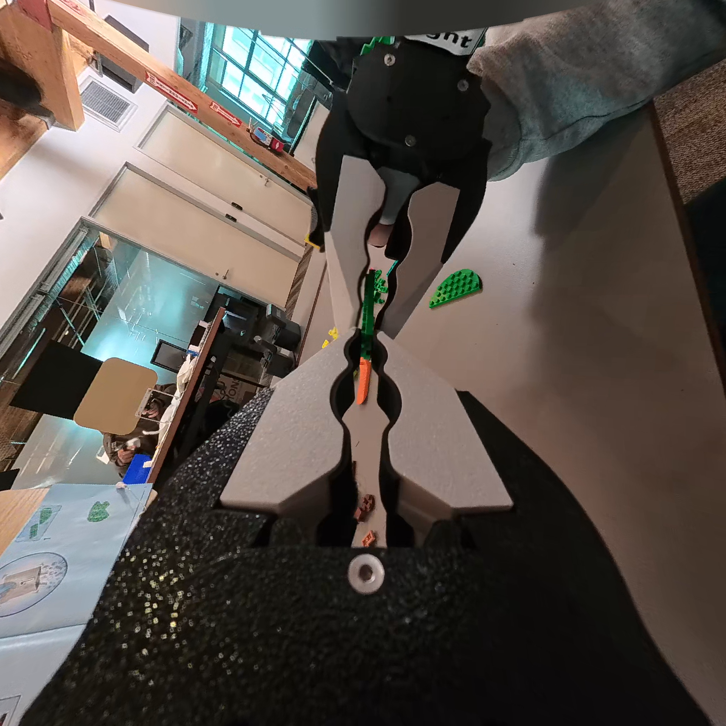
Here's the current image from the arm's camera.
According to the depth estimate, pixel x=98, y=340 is 334 cm from the camera.
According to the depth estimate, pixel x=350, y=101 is 15 cm from the camera.
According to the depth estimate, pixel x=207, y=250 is 412 cm from the camera.
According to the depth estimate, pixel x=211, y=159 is 442 cm from the camera.
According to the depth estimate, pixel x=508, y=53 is 19 cm from the camera.
